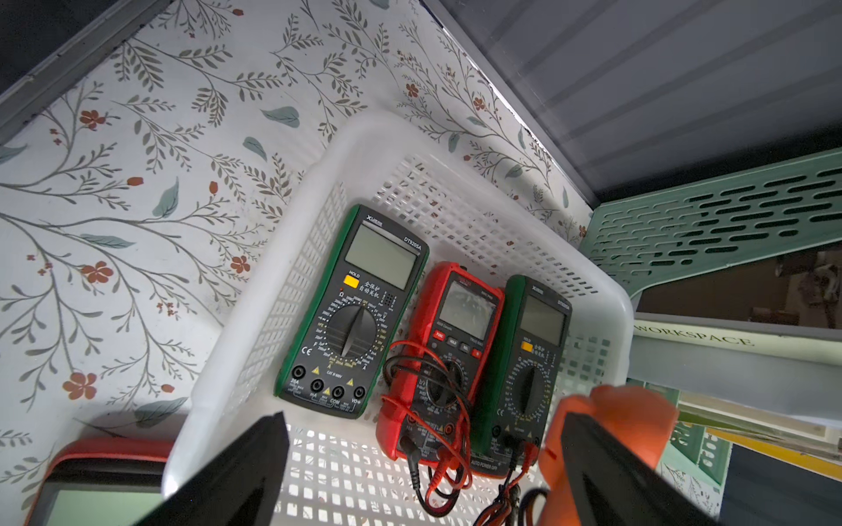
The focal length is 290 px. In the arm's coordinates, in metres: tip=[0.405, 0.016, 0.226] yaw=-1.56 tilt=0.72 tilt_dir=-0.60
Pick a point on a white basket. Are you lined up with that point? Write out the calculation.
White basket: pixel (384, 167)
Where the gripper would land if it went straight down: (328, 345)
Gap right in the picture ≈ 0.034 m
Gap up in the picture ≈ 0.137 m
Picture right, in the arm's axes = (cos(yaw), sin(yaw)) = (cos(-1.56), sin(-1.56)) = (0.011, -1.000)
Picture up, in the arm's axes = (-sin(yaw), cos(yaw)) = (1.000, 0.011)
Move = gap right × picture right + gap up × picture up = 0.034 × (0.011, -1.000) + 0.137 × (1.000, 0.011) = (0.137, -0.032) m
Goal = tip + move = (0.405, 0.016) + (0.137, -0.032) = (0.542, -0.016) m
Distance to move = √(0.137² + (-0.032)²) = 0.141 m
Lined up (within 0.02 m)? 0.141 ≥ 0.02, so no
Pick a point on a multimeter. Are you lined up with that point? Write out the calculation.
Multimeter: pixel (329, 375)
Where the gripper would land if it went straight down: (328, 345)
Gap right in the picture ≈ 0.002 m
Gap up in the picture ≈ -0.024 m
Picture right, in the arm's axes = (cos(yaw), sin(yaw)) = (cos(-1.56), sin(-1.56)) = (0.011, -1.000)
Picture up, in the arm's axes = (-sin(yaw), cos(yaw)) = (1.000, 0.011)
Move = gap right × picture right + gap up × picture up = 0.002 × (0.011, -1.000) + (-0.024) × (1.000, 0.011) = (-0.024, -0.002) m
Goal = tip + move = (0.405, 0.016) + (-0.024, -0.002) = (0.381, 0.014) m
Distance to move = √((-0.024)² + (-0.002)²) = 0.024 m
Lined up (within 0.02 m)? 0.024 ≥ 0.02, so no
